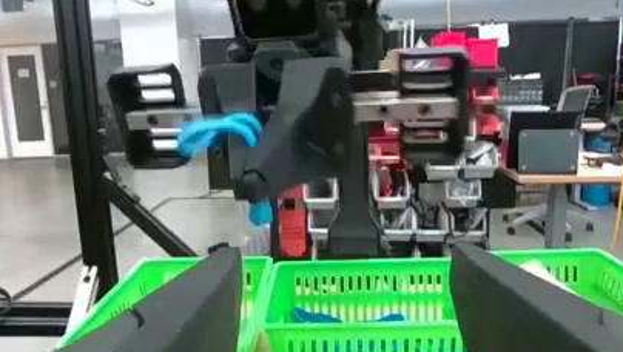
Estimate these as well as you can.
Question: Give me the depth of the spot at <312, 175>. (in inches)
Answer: I'd say 8.8 in.

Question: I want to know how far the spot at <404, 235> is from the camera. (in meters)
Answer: Approximately 2.248 m.

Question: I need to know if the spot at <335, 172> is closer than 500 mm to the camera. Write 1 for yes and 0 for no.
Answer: 1

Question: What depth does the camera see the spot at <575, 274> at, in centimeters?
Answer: About 40.8 cm.

